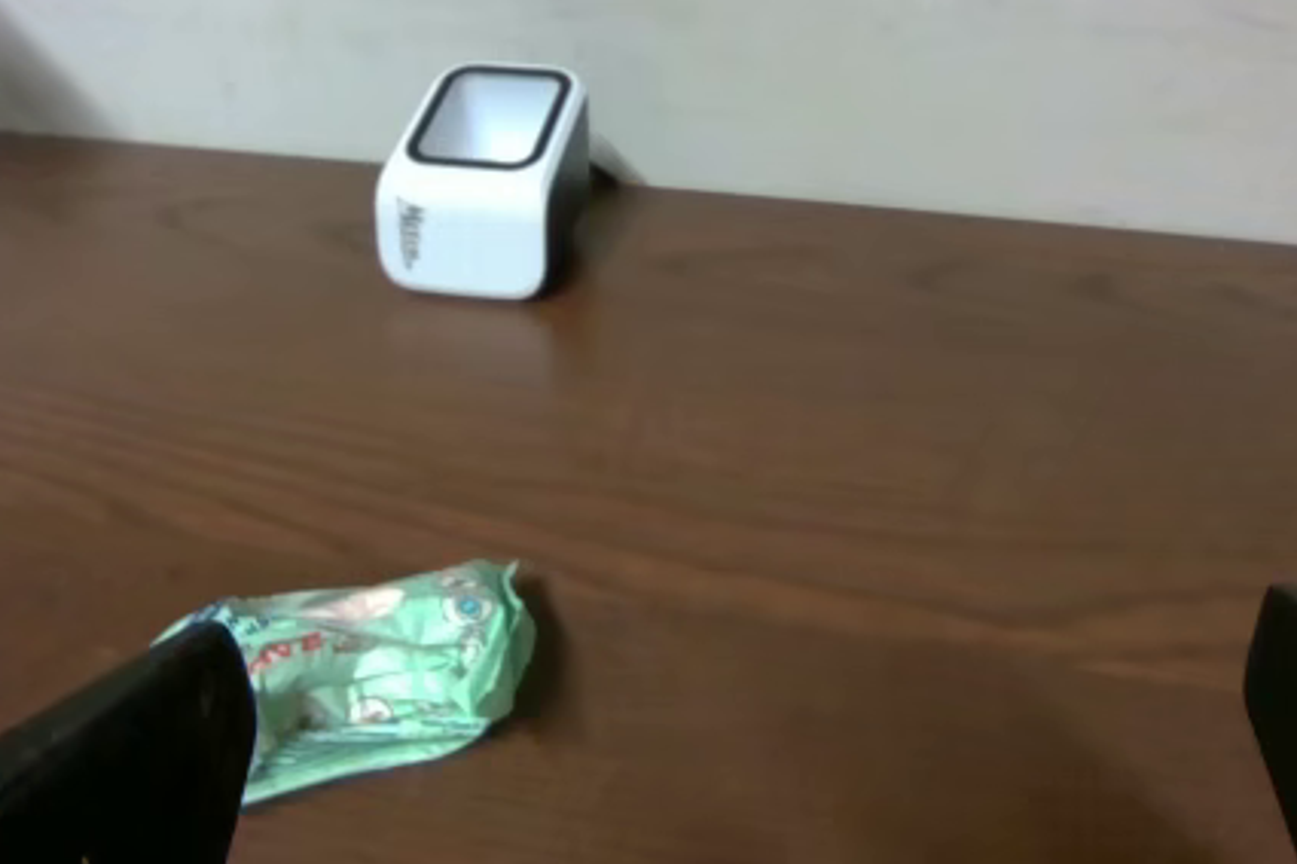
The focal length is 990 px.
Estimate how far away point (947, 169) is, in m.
0.60
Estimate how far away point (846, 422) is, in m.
0.42
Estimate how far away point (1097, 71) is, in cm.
55.7
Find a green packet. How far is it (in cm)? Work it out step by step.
Position in the image: (386, 664)
Opposite edges: (337, 590), (382, 768)
Size in pixels = sqrt((382 - 337)^2 + (768 - 590)^2) = 184 px
Physical size ≈ 4.9 cm
Depth = focal length * physical size / size in pixels = 990 * 4.9 / 184 = 26.4 cm
